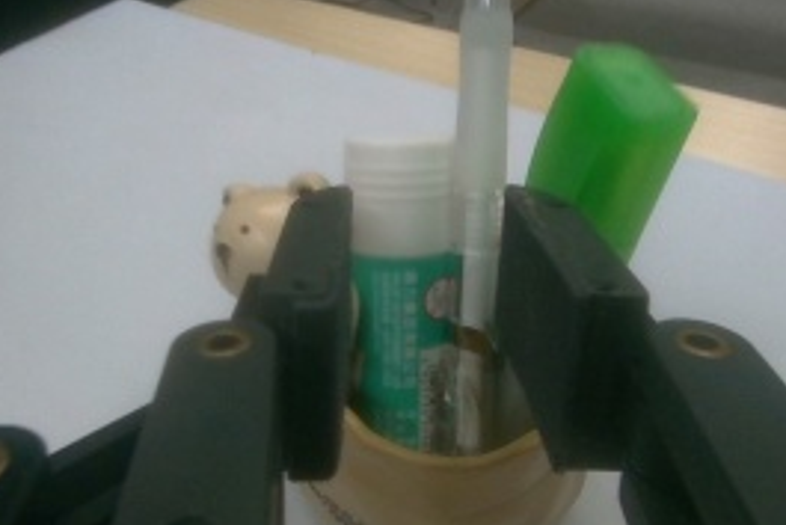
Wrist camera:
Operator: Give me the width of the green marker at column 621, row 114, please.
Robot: 2.2 cm.
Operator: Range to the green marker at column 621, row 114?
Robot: 10.2 cm.
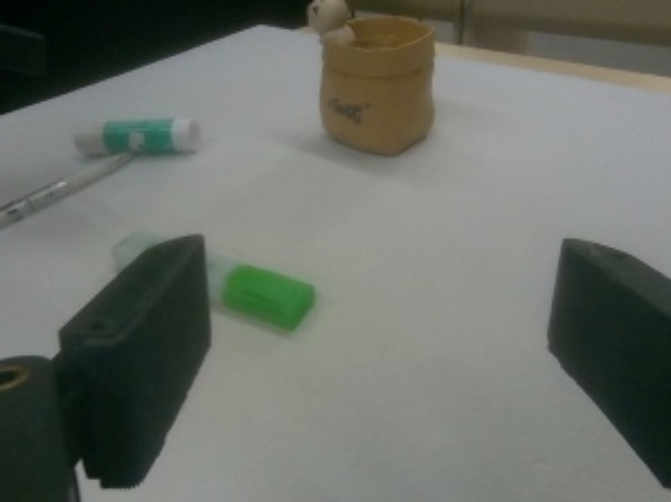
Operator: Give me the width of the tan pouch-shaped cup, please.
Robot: 7.7 cm.
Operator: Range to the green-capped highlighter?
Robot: 23.2 cm.
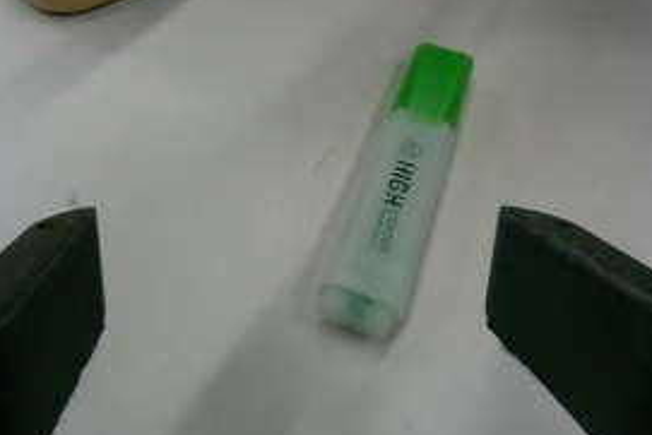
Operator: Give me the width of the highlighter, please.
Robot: 2.4 cm.
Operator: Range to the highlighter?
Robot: 15.2 cm.
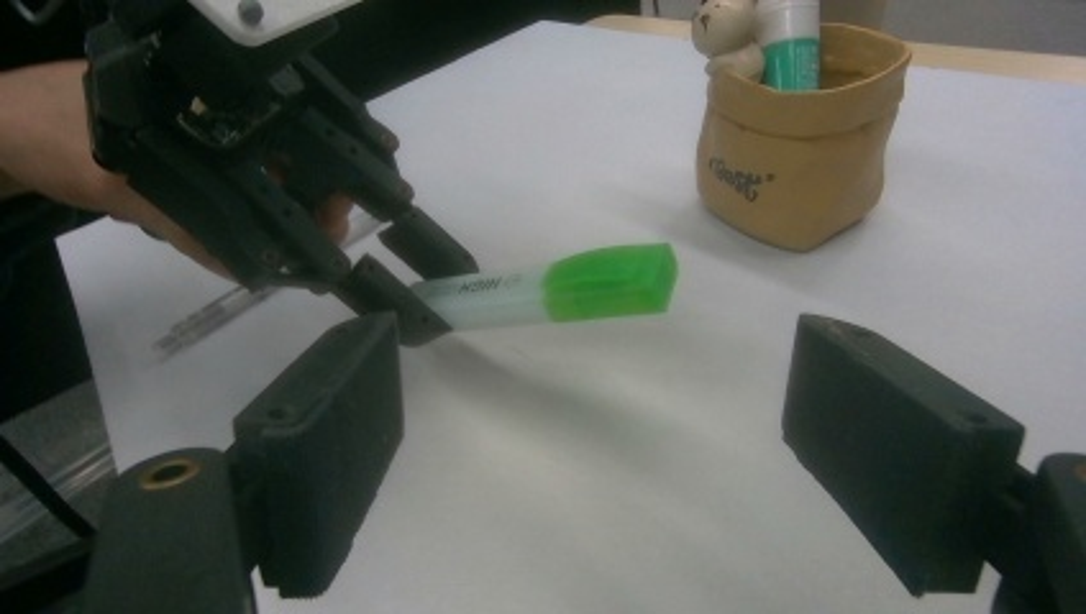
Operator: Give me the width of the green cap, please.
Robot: 2.2 cm.
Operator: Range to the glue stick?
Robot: 23.4 cm.
